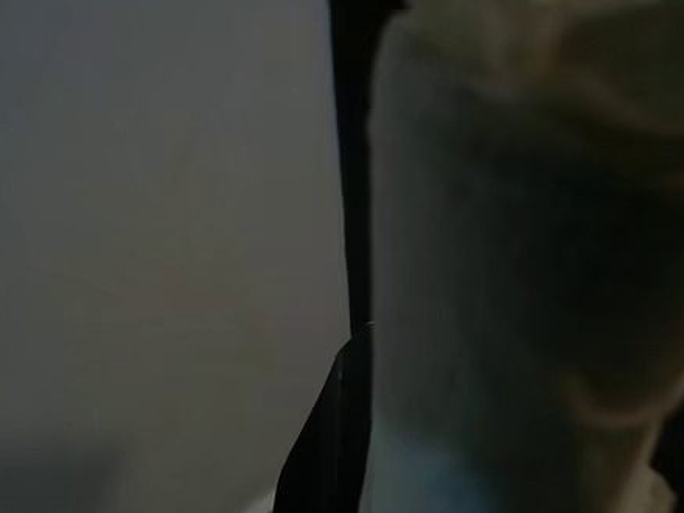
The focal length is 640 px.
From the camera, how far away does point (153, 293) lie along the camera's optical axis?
44.8cm

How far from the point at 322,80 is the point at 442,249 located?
1.262ft

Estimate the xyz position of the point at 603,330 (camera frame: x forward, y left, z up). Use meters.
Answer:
(0.064, -0.027, -0.008)

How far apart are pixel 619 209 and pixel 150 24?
1.046 ft

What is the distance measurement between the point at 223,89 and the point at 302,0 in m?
0.071

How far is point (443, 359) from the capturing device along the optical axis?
64 mm

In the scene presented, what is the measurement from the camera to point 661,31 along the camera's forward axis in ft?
0.176

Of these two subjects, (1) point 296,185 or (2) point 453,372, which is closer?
(2) point 453,372

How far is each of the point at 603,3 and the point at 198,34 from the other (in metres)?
0.331

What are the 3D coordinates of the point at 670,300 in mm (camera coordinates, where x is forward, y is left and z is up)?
(69, -37, -5)

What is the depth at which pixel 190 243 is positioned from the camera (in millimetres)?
444

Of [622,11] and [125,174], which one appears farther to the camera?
[125,174]

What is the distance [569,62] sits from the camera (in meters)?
0.056

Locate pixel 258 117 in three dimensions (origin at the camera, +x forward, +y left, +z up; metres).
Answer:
(0.417, 0.054, 0.090)

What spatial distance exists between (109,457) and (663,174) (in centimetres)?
53.7

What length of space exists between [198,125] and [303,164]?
0.324ft

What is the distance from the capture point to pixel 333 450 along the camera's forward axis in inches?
2.88

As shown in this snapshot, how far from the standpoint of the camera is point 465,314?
0.214ft

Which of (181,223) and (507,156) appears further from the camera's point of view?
(181,223)

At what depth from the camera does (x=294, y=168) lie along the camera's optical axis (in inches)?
18.33

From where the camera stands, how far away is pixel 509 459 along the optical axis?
0.062 metres
